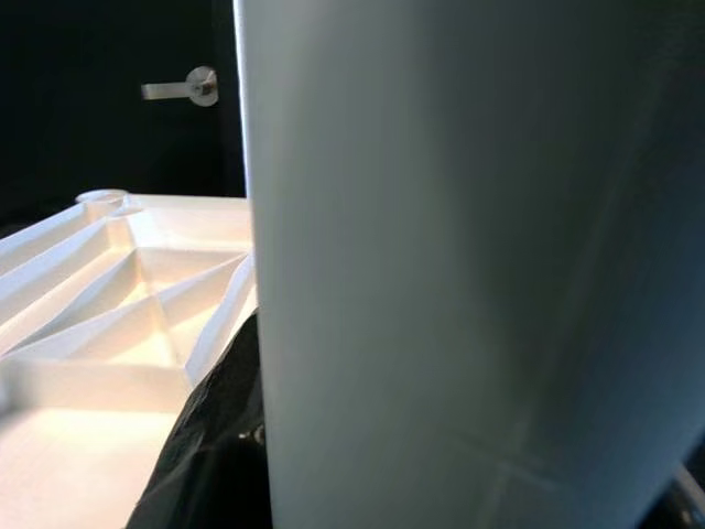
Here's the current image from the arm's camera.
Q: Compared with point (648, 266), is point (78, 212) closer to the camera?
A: No.
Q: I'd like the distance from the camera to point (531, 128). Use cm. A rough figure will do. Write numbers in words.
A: Five centimetres.
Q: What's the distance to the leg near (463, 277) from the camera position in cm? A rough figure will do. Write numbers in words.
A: Five centimetres.
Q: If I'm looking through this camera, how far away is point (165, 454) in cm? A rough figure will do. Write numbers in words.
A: Six centimetres.
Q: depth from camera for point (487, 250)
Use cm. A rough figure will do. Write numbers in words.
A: Five centimetres.
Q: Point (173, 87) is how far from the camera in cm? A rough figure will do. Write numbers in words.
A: Seventy-three centimetres.
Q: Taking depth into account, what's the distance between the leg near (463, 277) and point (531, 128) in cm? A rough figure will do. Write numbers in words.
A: Two centimetres.
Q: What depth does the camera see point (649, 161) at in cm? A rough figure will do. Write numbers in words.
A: Four centimetres.
